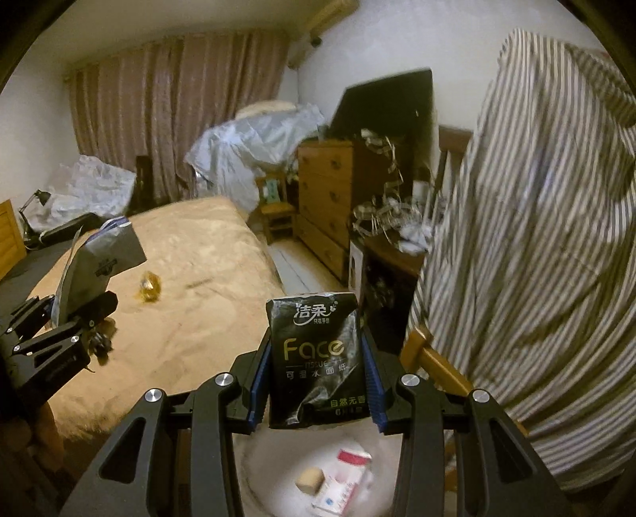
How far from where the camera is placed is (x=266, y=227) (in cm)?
202.4

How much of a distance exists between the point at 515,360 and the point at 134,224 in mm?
1715

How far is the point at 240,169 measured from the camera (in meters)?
1.90

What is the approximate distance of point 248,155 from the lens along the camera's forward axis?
6.127 ft

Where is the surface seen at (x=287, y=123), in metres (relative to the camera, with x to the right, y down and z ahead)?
(-0.285, -1.333, 1.952)

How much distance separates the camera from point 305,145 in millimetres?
1598

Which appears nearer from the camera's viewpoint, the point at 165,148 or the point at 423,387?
the point at 423,387

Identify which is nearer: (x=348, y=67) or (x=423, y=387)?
(x=423, y=387)

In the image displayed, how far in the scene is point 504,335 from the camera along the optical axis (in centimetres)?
45.0

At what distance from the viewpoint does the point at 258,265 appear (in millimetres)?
625

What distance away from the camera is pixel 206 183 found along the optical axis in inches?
81.92

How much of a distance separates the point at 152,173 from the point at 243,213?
1.24m

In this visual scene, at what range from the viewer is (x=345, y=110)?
1.56m

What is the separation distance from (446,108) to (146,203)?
2.70 meters

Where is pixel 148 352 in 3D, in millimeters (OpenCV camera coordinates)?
(-304, 151, 336)

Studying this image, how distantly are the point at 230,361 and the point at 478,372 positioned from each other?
611 millimetres

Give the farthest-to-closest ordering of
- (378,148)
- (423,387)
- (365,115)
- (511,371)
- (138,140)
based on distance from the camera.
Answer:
1. (138,140)
2. (365,115)
3. (378,148)
4. (511,371)
5. (423,387)

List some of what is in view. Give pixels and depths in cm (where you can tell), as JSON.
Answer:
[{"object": "pink-and-white carton", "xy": [346, 477]}, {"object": "bin", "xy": [270, 465], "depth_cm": 28.2}]
